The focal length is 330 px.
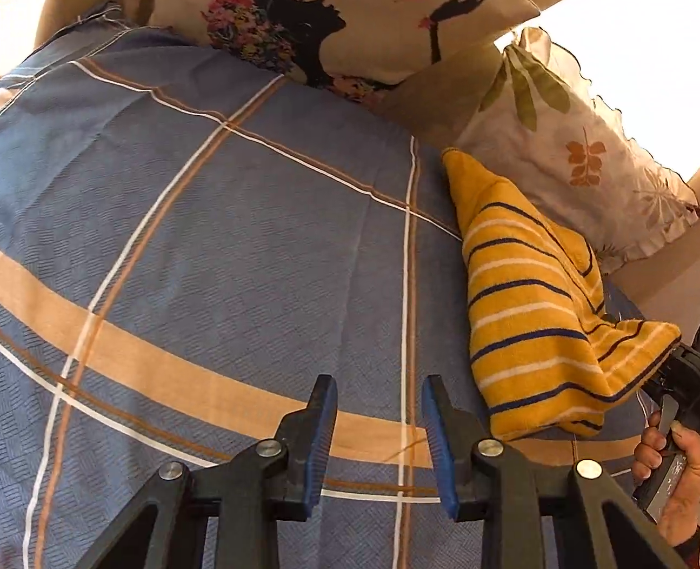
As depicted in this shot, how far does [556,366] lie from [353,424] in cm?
13.8

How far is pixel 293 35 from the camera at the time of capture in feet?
0.877

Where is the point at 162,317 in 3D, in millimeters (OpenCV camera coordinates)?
(-100, 16, 156)

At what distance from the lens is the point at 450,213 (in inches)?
13.07

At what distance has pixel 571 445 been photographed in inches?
9.52

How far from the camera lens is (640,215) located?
38.3 centimetres

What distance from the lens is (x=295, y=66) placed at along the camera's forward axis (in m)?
0.312

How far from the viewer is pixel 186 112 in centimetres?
24.0

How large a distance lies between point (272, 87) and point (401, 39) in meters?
0.145

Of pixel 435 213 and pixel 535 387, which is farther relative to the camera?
pixel 435 213

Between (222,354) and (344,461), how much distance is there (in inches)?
3.31

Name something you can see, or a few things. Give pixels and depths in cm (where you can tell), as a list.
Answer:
- white leaf-print pillow (571,150): 34.5 cm
- bright window (668,42)
- blue plaid bed cover (193,258): 18.2 cm
- small yellow garment (528,312): 20.1 cm

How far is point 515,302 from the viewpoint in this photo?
0.208 meters

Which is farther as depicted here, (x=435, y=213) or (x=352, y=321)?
(x=435, y=213)

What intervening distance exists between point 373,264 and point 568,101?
0.333 metres

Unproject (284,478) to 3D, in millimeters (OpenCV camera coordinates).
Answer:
(-17, 46, 68)

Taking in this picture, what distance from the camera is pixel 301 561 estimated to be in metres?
0.116

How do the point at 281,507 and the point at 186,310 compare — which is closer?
the point at 281,507
